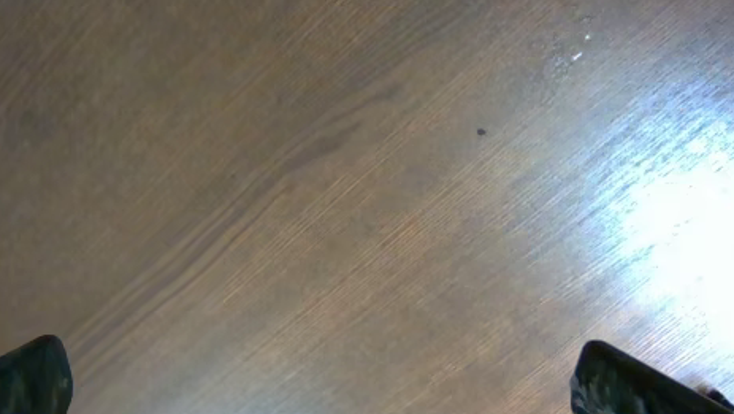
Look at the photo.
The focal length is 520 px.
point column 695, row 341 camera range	0.391 metres
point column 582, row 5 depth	0.327 metres
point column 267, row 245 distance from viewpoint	0.364 metres
